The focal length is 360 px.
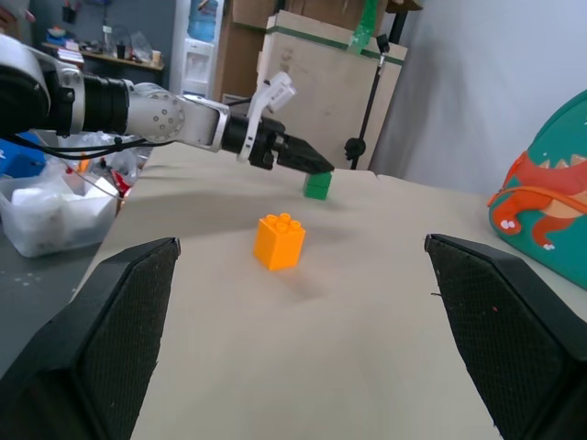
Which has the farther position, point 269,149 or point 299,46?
point 299,46

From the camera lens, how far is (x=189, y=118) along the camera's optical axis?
406mm

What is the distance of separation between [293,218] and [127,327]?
35.7cm

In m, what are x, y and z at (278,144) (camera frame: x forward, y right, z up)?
(0.448, -0.013, 0.090)

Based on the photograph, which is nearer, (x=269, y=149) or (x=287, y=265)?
(x=287, y=265)

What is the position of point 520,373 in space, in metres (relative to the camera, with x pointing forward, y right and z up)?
(0.066, 0.042, -0.029)

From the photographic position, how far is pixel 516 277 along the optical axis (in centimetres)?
7.1

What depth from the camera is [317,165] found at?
0.466 m

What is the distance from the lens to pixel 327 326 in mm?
269

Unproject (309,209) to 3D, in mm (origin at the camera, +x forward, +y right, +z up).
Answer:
(460, 26, 10)

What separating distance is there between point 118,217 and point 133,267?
0.289 meters

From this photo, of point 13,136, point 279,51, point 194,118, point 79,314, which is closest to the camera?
point 79,314

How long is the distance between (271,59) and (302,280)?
3.292 feet

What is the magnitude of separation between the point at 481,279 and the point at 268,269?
25.3 cm

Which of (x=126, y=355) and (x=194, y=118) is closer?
(x=126, y=355)

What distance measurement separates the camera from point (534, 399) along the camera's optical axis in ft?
0.204

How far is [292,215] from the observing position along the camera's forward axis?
1.409ft

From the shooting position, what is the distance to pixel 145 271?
0.080 meters

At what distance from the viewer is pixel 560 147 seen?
0.496 m

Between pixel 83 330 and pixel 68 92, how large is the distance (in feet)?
1.141

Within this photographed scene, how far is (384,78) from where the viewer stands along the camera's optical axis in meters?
1.224

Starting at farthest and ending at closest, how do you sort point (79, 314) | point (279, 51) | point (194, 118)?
point (279, 51) → point (194, 118) → point (79, 314)

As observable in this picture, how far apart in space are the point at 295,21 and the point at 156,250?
118.7 cm
